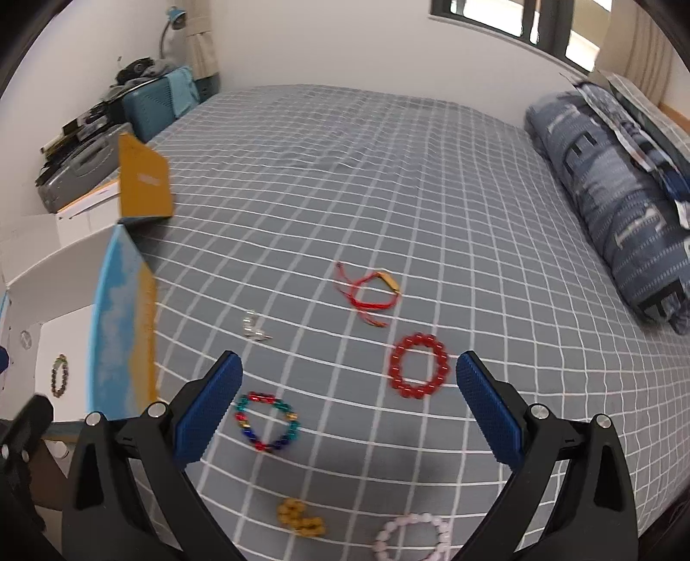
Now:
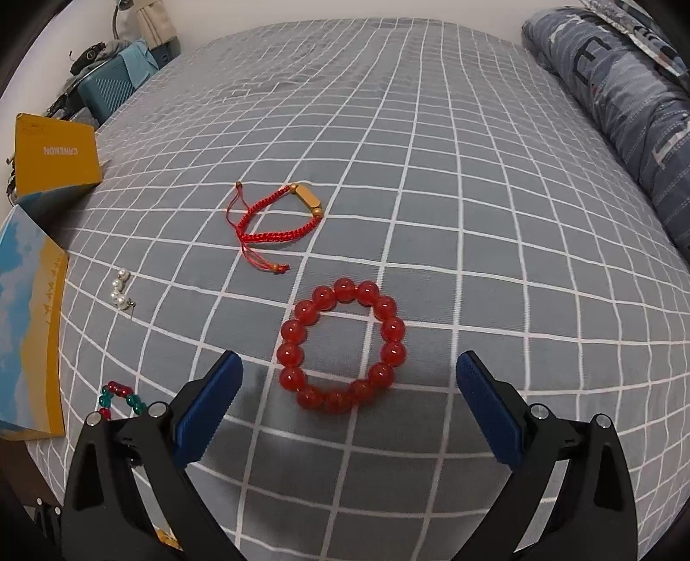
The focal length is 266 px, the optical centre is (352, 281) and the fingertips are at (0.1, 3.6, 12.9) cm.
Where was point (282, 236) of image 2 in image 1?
[380, 306]
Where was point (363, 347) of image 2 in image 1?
[427, 367]
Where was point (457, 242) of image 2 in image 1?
[471, 314]
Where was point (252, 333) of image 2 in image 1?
[372, 360]
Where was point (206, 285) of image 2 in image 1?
[333, 330]
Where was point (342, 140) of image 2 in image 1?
[400, 237]
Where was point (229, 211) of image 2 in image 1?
[337, 282]
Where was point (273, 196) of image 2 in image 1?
[368, 278]
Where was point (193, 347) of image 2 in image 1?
[331, 367]
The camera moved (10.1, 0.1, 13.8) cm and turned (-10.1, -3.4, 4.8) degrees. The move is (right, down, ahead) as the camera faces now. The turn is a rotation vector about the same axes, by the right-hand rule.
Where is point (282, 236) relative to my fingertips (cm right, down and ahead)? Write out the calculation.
In image 1: (380, 306)
Lens distortion: small
Corrected for the turn = (380, 306) rotated by (10.1, 3.4, -4.8) degrees = (396, 256)
Disparity in x = 396 - 282 = 114 px
Pixels from centre = 396 - 352 = 44 px
Depth = (focal length × move right - pixels from centre × move ahead) / disparity = (266 × 10.1 - 44 × 13.8) / 114 = (2686.6 - 607.2) / 114 = 2079.4 / 114 = 18.2 cm
Right of the camera ≈ -5.0 cm
Down from the camera ≈ -3.2 cm
Offset = (right, down, depth) - fingertips = (-5.0, -3.2, 18.2) - (0.1, 3.6, 12.9) = (-5.1, -6.8, 5.3) cm
Between the fingers? no
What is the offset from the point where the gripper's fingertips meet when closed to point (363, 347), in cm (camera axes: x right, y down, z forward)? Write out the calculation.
In image 1: (427, 367)
Lens distortion: too large to triangulate
Depth ≈ 14.3 cm
Right of the camera = (x - centre x) × depth / focal length = (363 - 352) × 14.3 / 266 = 0.6 cm
Down from the camera = (y - centre y) × depth / focal length = (347 - 281) × 14.3 / 266 = 3.5 cm
Offset = (right, down, depth) - fingertips = (0.6, 3.5, 14.3) - (0.1, 3.6, 12.9) = (0.5, -0.1, 1.4) cm
Between the fingers? maybe
